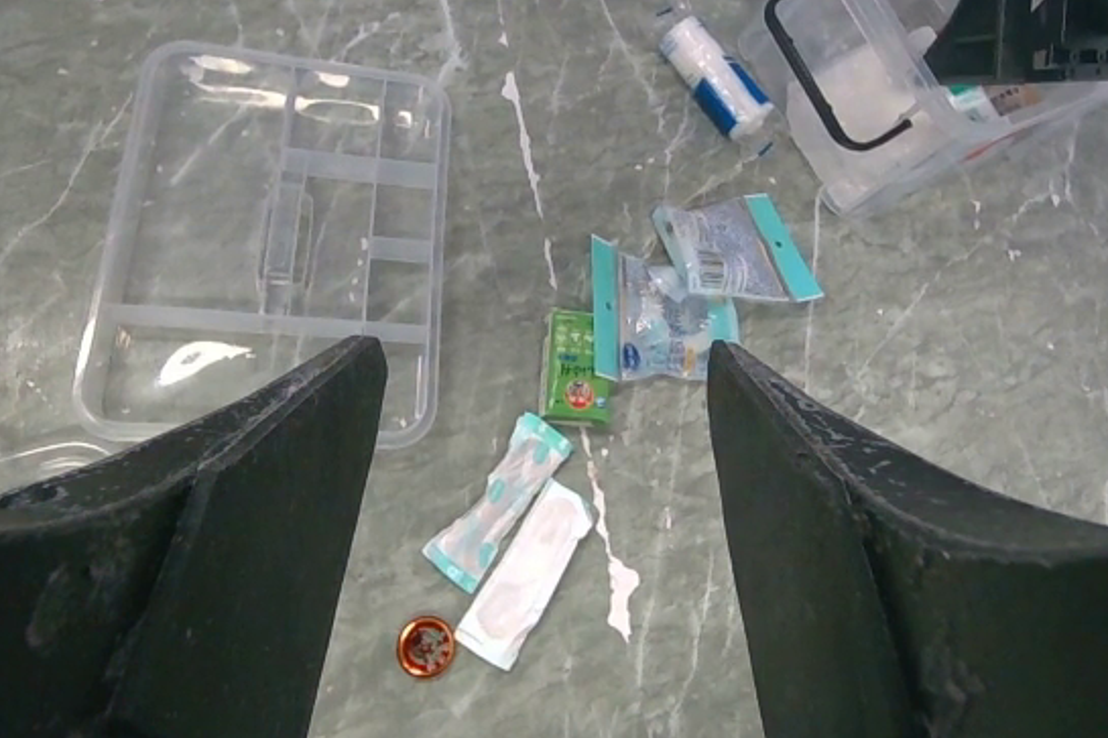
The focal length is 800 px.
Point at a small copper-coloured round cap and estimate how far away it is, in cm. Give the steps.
Location: (425, 645)
Edge pixels: (397, 647), (454, 647)
Size in pixels = 454 − 397 = 57 px
True size ≈ 2.5 cm
Distance from the camera = focal length × true size ÷ size in pixels = 800 × 2.5 ÷ 57 = 35.1 cm
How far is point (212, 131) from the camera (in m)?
0.42
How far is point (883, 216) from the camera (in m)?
0.54
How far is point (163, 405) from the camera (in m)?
0.37
